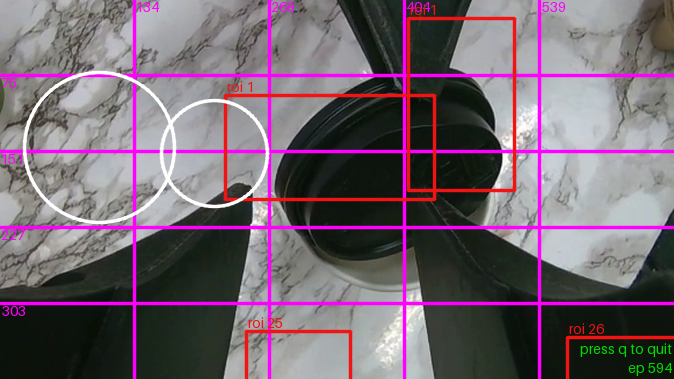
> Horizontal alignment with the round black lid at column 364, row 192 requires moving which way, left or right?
Right
